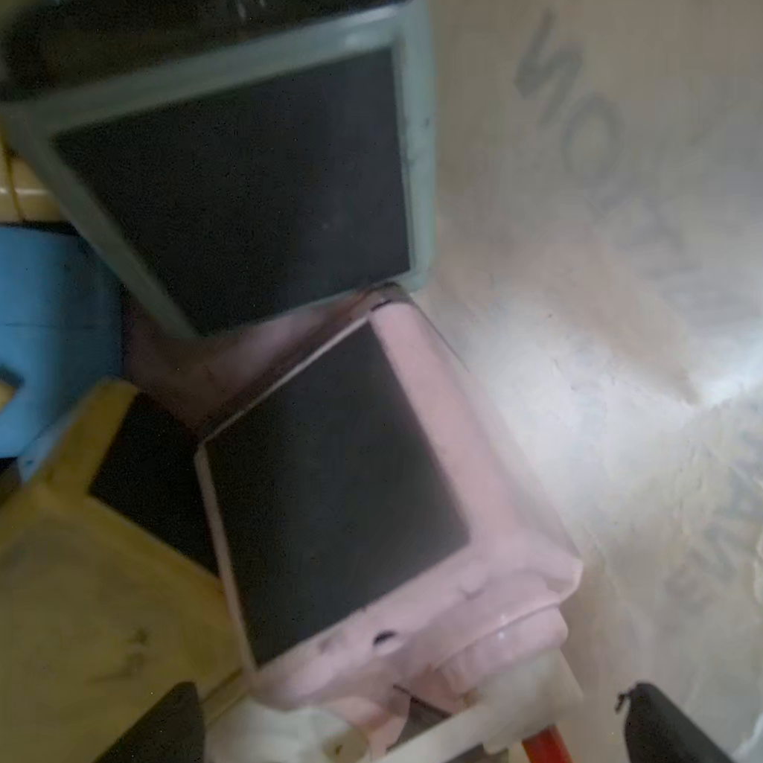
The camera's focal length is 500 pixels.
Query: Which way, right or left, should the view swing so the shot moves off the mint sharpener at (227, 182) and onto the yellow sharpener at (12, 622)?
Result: left
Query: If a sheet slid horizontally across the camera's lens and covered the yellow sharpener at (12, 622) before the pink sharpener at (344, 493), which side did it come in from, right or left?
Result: left
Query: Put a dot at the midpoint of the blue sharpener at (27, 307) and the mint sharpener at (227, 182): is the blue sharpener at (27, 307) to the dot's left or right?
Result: left
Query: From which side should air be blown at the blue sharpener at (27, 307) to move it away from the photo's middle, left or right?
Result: right
